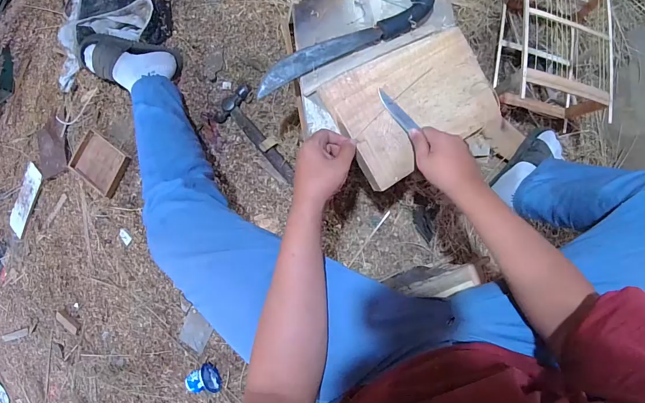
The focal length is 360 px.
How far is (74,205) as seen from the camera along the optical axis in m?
0.797

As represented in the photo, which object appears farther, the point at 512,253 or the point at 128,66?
the point at 128,66

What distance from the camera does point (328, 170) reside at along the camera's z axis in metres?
0.481

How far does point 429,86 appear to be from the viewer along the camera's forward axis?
56.1 cm

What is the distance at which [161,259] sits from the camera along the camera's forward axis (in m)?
0.493

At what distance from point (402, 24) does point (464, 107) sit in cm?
18.8

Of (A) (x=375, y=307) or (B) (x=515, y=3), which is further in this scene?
(B) (x=515, y=3)

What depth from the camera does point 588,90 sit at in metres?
0.535

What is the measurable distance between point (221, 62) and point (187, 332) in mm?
642

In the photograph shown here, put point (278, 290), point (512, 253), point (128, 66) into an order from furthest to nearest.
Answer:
point (128, 66) → point (278, 290) → point (512, 253)

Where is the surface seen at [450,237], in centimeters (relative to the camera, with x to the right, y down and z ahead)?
(27.7, 7.7, 73.4)

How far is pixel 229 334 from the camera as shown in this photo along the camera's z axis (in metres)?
0.490

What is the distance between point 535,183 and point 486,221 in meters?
0.278

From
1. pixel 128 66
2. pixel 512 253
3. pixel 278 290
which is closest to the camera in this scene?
pixel 512 253

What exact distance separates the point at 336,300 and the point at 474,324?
0.598 ft

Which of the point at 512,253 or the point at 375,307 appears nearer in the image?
the point at 512,253

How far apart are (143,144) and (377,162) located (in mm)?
432

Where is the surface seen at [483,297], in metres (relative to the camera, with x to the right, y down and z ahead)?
(0.211, 0.126, 0.423)

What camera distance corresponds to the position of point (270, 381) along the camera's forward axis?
0.364 metres

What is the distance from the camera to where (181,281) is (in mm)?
487

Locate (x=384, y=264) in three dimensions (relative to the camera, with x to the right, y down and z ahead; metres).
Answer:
(0.130, 0.133, 0.734)

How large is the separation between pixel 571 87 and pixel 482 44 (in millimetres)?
304

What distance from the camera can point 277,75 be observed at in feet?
1.807
